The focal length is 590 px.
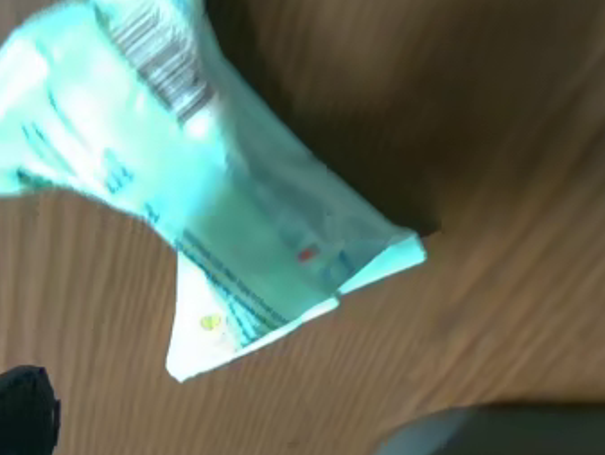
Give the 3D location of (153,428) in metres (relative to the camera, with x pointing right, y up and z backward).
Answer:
(-0.061, -0.083, -0.248)

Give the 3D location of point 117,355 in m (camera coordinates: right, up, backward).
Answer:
(-0.067, -0.046, -0.218)

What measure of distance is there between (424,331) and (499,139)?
0.089m

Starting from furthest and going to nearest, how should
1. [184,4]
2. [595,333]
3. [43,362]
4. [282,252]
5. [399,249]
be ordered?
1. [595,333]
2. [43,362]
3. [399,249]
4. [282,252]
5. [184,4]

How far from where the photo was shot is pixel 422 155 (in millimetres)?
180

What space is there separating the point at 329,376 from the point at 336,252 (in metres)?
0.107

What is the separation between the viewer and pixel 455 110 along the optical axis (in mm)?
171

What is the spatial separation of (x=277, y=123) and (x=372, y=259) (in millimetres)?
48

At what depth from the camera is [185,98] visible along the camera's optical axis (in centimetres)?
11.4

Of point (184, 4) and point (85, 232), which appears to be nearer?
point (184, 4)

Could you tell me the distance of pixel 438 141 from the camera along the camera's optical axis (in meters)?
0.178

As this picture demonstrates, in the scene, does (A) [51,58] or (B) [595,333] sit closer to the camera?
(A) [51,58]

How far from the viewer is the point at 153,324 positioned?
8.29 inches

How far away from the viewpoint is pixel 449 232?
0.665 ft

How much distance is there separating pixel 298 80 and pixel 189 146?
0.175ft

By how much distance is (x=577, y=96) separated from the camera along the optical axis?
0.572 ft

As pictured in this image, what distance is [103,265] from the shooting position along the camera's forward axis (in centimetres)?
19.1

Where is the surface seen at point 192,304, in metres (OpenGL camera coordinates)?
(-0.030, -0.021, -0.166)

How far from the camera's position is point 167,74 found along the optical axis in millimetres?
113

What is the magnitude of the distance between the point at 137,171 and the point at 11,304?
4.24 inches

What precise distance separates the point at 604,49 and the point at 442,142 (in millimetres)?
55

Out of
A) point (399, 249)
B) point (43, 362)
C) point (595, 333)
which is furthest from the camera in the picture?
point (595, 333)
